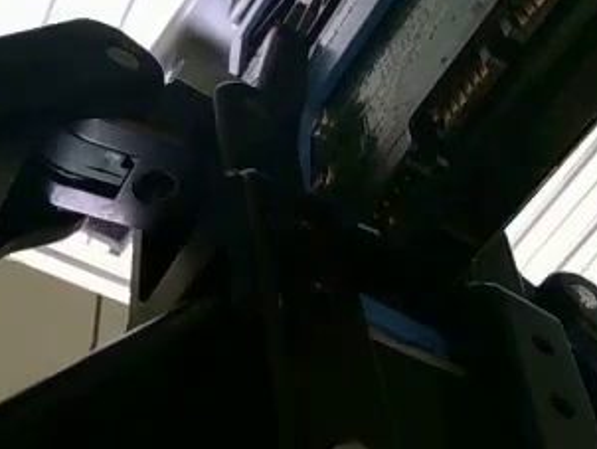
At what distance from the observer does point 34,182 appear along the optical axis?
0.10 metres

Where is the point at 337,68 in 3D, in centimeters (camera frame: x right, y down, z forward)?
(0.6, -2.5, 12.4)

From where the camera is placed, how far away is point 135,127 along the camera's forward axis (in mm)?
106

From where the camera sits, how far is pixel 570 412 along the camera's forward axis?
9.1cm

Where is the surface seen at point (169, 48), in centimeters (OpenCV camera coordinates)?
(-7.4, -10.1, 44.4)

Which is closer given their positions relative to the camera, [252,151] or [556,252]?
[252,151]

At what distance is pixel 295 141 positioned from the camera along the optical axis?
0.12m

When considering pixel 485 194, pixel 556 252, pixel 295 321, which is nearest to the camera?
pixel 295 321

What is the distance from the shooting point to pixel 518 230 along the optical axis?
1.739 feet

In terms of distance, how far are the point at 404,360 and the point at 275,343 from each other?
2.6 cm

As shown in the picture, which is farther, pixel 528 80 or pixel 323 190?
pixel 323 190

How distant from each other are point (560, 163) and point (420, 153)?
0.02 meters

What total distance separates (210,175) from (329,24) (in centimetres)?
4.5

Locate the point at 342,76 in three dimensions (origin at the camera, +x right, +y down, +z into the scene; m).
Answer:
(0.007, -0.024, 0.124)

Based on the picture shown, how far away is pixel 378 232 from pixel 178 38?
35.8 centimetres

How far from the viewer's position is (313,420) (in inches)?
2.85

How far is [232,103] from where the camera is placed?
0.388 ft

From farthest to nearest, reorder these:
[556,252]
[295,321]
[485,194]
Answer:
[556,252] → [485,194] → [295,321]

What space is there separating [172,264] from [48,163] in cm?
2.1

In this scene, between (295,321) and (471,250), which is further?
(471,250)

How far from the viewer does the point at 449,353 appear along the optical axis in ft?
0.34

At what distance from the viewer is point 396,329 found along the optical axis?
0.341ft

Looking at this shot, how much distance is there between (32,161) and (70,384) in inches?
1.53
